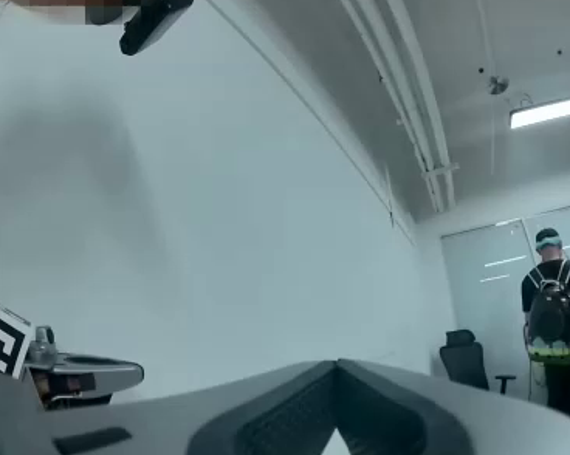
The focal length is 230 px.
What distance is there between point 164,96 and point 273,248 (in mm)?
471

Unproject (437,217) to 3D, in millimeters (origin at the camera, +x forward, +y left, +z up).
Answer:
(2632, -1970, 162)

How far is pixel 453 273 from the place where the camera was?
2.279m

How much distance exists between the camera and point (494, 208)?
7.047ft

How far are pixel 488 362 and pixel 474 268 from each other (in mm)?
1110

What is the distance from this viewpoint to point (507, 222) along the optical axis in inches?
78.77

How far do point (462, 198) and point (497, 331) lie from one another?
5.637 feet

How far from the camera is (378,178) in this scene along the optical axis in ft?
5.831

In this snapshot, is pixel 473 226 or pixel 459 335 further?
pixel 473 226

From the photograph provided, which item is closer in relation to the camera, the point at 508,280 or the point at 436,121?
the point at 436,121

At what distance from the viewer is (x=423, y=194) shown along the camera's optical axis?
2.859 meters

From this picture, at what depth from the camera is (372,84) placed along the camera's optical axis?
2136mm

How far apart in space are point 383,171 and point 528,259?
2007 millimetres

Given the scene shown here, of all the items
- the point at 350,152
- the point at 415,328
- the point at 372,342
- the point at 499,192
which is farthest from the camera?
the point at 499,192

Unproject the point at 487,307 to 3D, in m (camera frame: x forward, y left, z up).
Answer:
(1.886, -2.205, -0.875)

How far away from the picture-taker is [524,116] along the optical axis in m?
1.285

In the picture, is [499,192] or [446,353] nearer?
[446,353]

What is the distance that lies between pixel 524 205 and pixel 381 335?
262.6cm

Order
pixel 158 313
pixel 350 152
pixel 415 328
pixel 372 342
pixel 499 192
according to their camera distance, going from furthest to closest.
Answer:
pixel 499 192
pixel 415 328
pixel 350 152
pixel 372 342
pixel 158 313

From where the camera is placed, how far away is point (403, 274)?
1.683 m

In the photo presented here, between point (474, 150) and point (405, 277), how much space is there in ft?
7.568

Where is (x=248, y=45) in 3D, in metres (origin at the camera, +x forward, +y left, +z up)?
(0.806, 0.167, 0.700)

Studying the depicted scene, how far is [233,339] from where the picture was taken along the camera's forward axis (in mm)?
486
